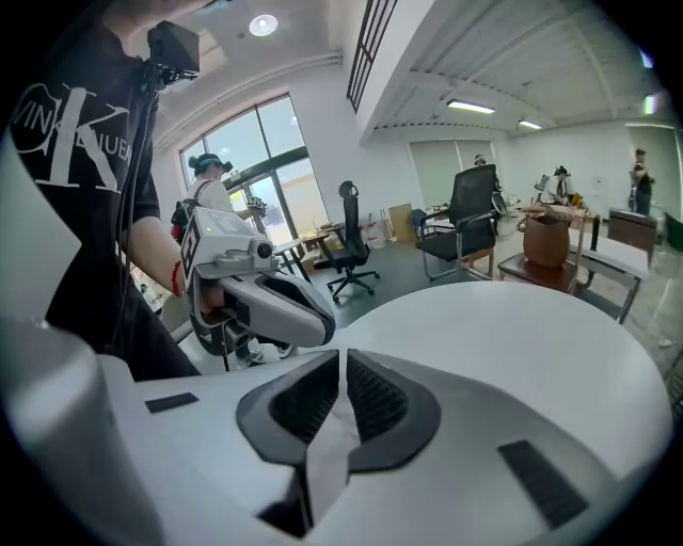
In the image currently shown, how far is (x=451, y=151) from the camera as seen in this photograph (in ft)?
10.93

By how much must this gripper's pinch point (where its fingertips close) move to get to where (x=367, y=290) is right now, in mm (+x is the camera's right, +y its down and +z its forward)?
(281, 173, 1732)

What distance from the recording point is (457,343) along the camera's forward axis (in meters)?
0.19

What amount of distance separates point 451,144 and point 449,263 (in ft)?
13.20

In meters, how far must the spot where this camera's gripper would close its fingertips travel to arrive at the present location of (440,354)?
0.17

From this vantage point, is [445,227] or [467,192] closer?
[467,192]

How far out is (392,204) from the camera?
366.5cm

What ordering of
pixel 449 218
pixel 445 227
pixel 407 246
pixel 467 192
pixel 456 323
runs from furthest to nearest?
pixel 407 246
pixel 445 227
pixel 449 218
pixel 467 192
pixel 456 323

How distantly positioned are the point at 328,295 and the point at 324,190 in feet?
9.08

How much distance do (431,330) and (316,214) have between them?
13.466 ft

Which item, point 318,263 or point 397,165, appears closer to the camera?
point 318,263

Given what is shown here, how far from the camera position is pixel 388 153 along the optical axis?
3.30 m

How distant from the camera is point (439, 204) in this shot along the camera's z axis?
3.80 meters

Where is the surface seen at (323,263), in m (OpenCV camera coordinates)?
(-0.212, -0.075, 1.690)

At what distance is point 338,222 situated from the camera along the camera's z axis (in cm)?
384.6

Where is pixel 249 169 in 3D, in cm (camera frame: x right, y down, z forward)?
(-242.5, -261.8, 337.2)

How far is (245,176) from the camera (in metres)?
3.43

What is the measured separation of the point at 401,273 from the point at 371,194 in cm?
244.8

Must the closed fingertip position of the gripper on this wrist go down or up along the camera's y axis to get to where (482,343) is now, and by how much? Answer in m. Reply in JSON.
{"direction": "down", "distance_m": 0.046}

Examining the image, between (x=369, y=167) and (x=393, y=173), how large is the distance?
0.59 metres

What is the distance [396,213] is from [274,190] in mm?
3109

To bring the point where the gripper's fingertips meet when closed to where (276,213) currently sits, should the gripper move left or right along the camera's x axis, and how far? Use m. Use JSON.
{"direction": "left", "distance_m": 1.731}

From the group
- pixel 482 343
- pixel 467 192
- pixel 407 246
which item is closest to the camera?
pixel 482 343

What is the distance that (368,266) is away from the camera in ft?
8.40

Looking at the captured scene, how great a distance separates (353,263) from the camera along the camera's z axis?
5.473 feet

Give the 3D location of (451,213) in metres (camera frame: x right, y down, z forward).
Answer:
(1.004, -0.533, 1.290)

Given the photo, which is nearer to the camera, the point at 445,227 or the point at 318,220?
the point at 445,227
